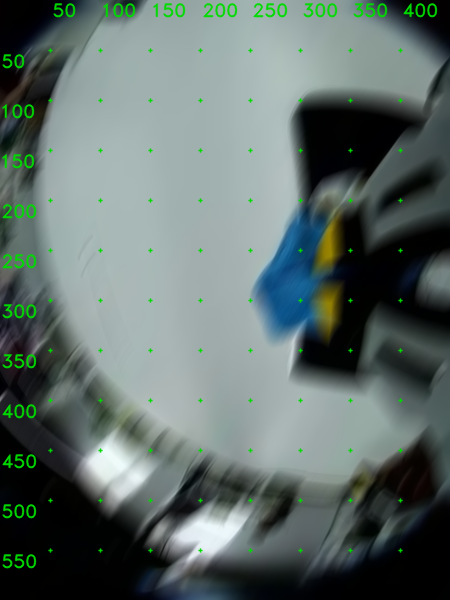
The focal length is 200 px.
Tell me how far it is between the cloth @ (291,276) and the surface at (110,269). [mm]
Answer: approx. 283 millimetres
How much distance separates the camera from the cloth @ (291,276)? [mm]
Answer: approx. 107 millimetres
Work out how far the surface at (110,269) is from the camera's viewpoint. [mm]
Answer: approx. 276 millimetres
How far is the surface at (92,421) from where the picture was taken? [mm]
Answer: approx. 2750 millimetres
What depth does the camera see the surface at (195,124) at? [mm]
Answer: approx. 131 millimetres
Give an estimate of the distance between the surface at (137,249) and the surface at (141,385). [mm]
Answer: approx. 346 millimetres
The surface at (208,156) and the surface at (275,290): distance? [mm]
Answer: approx. 125 millimetres
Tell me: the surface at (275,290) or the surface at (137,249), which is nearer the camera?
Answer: the surface at (275,290)
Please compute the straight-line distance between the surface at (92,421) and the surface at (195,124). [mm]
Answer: approx. 4895 millimetres
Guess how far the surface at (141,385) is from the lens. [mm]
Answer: approx. 402 millimetres
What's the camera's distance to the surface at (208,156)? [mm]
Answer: approx. 139 millimetres
